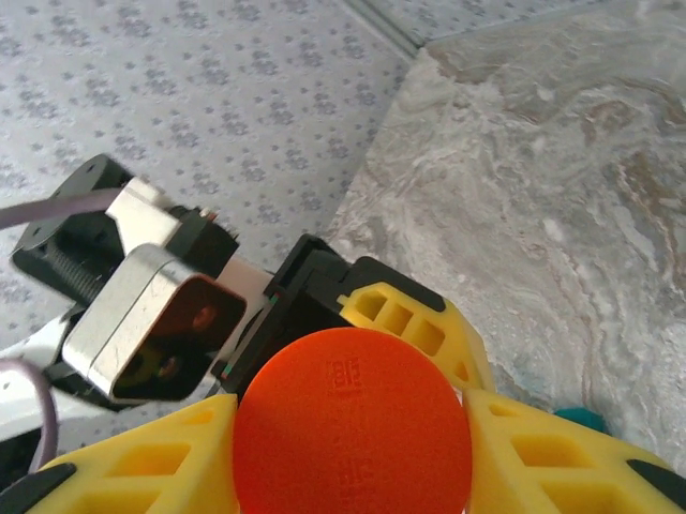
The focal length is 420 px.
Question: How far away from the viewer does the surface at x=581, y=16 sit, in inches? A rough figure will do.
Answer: Close to 19in.

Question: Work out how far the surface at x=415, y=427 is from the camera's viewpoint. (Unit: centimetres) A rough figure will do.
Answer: Close to 8cm.

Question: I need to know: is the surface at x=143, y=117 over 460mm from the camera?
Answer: Yep.

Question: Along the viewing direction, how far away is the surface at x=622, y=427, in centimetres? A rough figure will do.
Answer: Depth: 31cm.

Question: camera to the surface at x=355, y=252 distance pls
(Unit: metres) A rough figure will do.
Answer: It's roughly 0.69m from the lens.

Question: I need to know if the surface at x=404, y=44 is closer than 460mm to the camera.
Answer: Nope.

